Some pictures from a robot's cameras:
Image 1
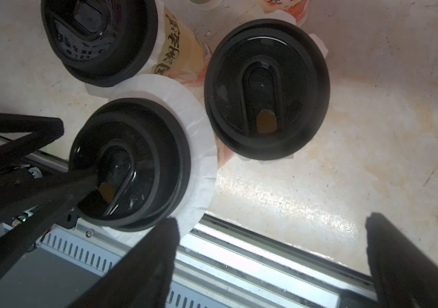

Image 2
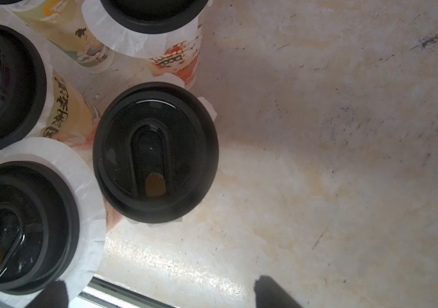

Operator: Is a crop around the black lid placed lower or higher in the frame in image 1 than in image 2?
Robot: higher
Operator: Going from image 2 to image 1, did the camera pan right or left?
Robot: left
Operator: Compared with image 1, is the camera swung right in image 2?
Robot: yes
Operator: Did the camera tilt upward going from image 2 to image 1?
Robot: no
